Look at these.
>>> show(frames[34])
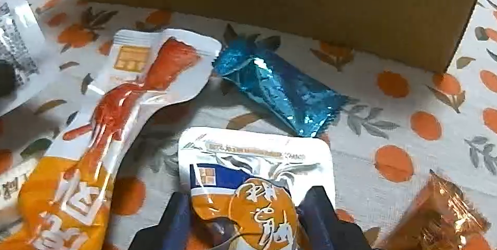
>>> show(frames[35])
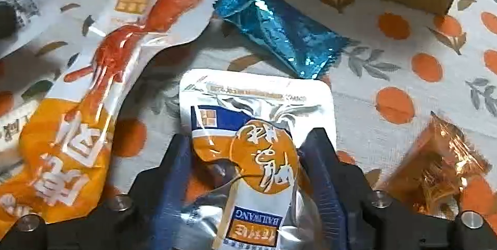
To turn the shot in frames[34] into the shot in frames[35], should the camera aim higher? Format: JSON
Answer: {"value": "no"}
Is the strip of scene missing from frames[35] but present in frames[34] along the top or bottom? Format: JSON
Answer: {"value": "top"}
